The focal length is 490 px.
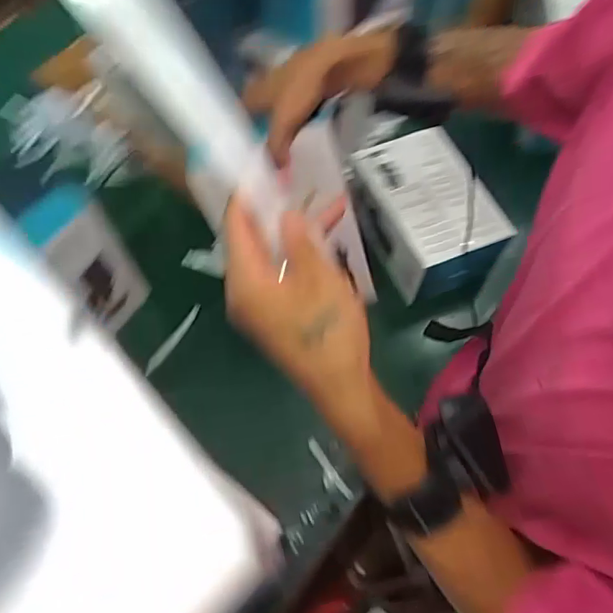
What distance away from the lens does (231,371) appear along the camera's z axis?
76.8 centimetres

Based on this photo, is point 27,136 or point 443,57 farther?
point 27,136

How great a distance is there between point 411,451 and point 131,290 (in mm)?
542

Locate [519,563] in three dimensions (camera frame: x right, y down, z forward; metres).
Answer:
(0.145, 0.175, 0.331)

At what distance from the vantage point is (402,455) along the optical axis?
0.29 meters

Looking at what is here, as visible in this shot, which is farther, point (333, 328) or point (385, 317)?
point (385, 317)

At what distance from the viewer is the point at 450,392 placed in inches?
21.78

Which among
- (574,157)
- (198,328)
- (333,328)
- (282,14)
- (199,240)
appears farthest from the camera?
(199,240)

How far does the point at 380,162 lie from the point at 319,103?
308 millimetres

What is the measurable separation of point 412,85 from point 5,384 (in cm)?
44.3

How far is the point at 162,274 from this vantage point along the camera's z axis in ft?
2.81

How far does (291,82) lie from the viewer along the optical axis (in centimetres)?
46.3

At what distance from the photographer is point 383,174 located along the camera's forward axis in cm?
75.3

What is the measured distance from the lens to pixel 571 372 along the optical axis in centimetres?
28.6

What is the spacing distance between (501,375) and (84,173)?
0.83 metres

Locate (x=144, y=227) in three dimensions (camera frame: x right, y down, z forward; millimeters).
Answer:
(-272, -133, 832)

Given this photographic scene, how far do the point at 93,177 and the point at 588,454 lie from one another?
0.90 meters

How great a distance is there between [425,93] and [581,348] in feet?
0.93

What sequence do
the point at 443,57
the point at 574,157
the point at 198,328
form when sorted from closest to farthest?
the point at 574,157
the point at 443,57
the point at 198,328

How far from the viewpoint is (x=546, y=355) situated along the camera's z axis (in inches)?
12.39

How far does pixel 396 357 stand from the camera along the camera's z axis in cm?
79.4

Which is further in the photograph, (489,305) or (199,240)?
(199,240)

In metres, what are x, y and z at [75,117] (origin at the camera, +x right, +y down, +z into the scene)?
(-0.423, -0.345, 0.909)
